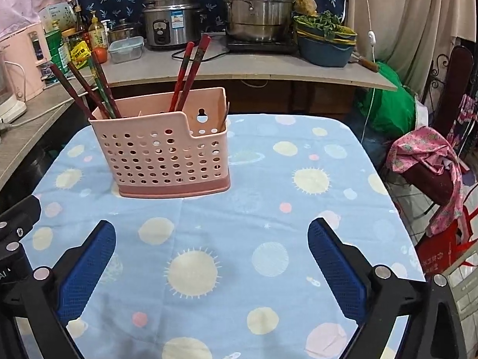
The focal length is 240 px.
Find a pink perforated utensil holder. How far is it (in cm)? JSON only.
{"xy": [157, 153], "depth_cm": 31.9}
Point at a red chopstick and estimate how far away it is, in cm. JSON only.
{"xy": [190, 46], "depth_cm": 30.3}
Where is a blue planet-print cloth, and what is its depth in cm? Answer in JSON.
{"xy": [211, 299], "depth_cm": 24.1}
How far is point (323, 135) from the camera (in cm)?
47.3
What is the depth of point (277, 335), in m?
0.20
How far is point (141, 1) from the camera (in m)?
1.03
